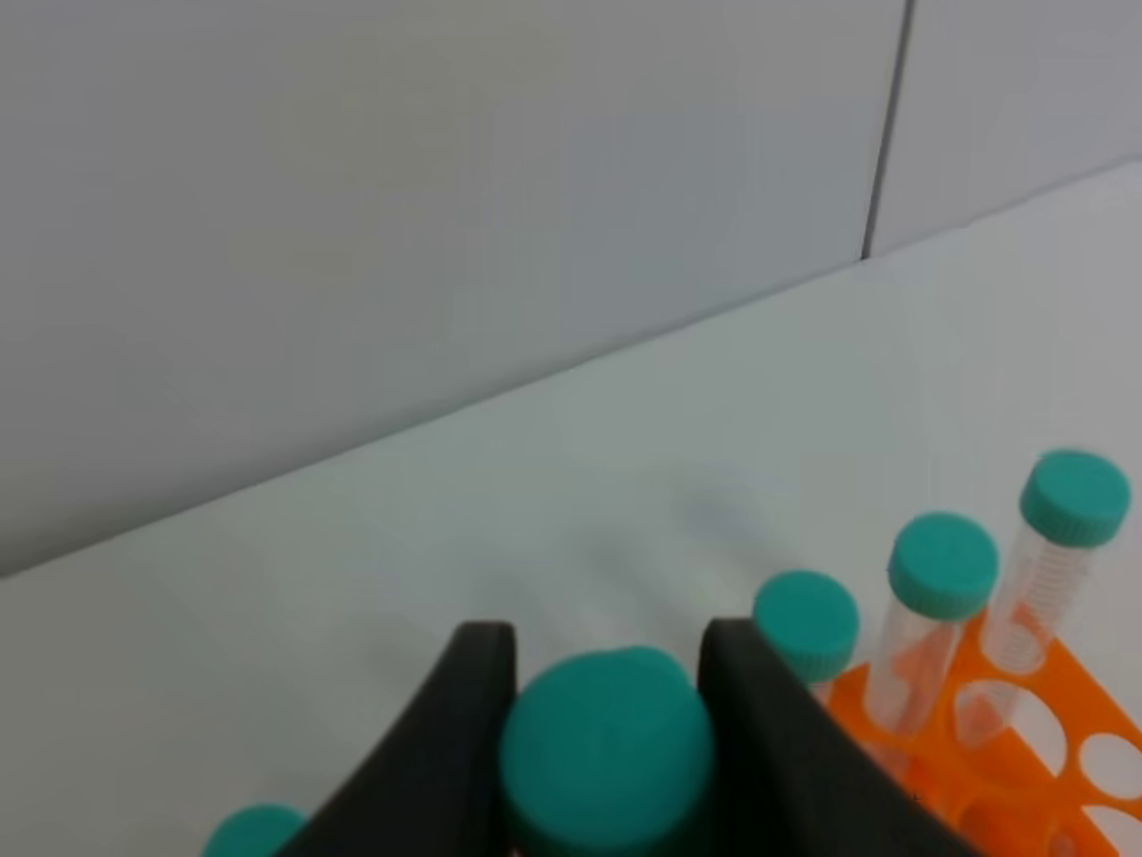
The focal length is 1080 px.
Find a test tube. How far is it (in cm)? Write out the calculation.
Position in the image: (807, 616)
Edges: (772, 579), (847, 661)
Span in pixels = √((847 − 772)² + (661 − 579)²) = 111 px
Physical span ≈ 2.2 cm
Depth = focal length × physical span / span in pixels = 1080 × 2.2 / 111 = 21.4 cm
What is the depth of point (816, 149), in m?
0.484
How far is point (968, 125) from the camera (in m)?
0.519
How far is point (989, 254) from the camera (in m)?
0.537
